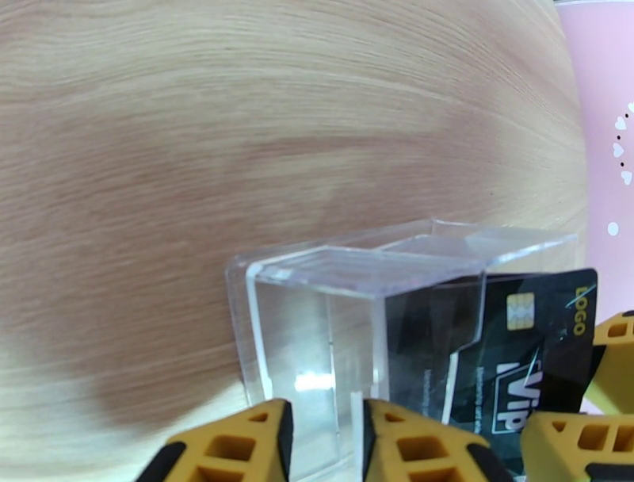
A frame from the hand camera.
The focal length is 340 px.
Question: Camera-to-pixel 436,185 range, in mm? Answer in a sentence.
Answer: In camera coordinates, pixel 436,185 has a depth of 142 mm.

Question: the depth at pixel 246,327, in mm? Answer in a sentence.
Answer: The range from the camera to pixel 246,327 is 101 mm.

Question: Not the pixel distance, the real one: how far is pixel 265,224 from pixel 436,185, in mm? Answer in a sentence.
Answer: Pixel 265,224 and pixel 436,185 sit about 83 mm from each other.

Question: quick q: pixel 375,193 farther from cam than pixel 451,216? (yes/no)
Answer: No

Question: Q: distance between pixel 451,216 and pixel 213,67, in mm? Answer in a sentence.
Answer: Going straight from pixel 451,216 to pixel 213,67 covers 122 mm.

